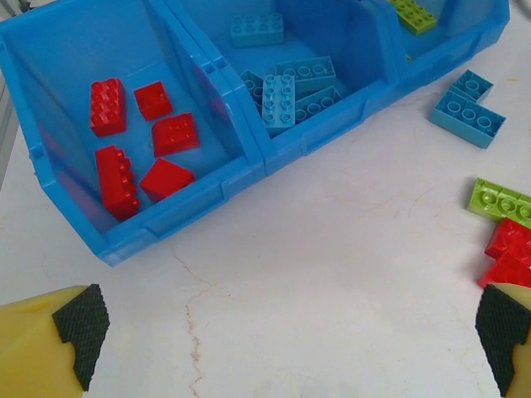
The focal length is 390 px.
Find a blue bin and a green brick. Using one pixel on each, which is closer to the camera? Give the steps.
Blue bin: at (113, 30), depth: about 41.0 cm
Green brick: at (492, 199), depth: about 35.3 cm
Comparison: 35.3 < 41.0
Closer to the camera: green brick
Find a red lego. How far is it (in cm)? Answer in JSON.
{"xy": [108, 92], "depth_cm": 41.9}
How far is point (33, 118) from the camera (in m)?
0.297
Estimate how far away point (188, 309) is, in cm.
32.4
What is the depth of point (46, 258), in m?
0.353
